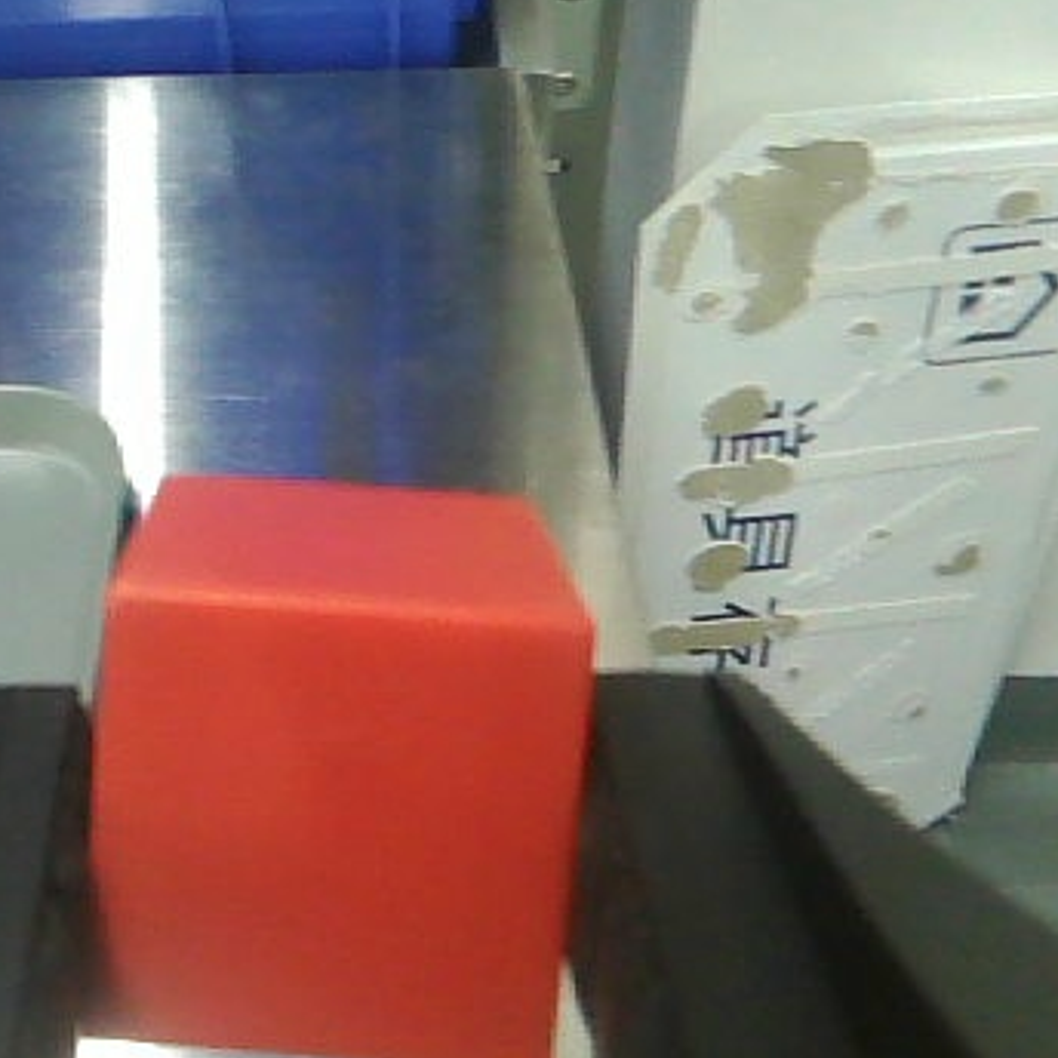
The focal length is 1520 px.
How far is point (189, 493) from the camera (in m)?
0.122
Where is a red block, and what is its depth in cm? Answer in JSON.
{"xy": [349, 668], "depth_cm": 9.9}
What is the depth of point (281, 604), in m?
0.099
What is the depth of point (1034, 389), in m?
0.944
